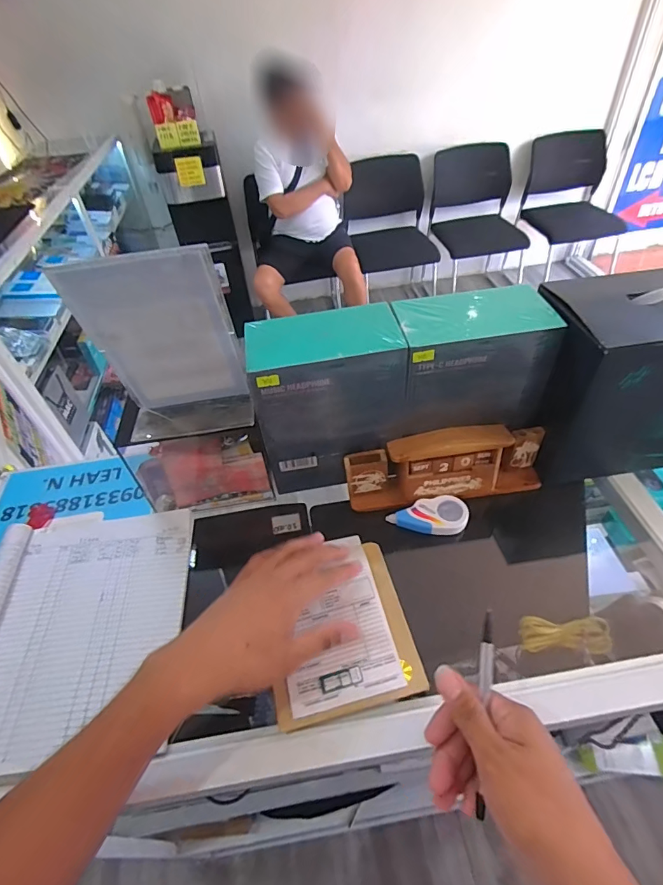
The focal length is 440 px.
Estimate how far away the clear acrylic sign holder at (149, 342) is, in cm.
42.8
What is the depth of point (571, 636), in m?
0.61
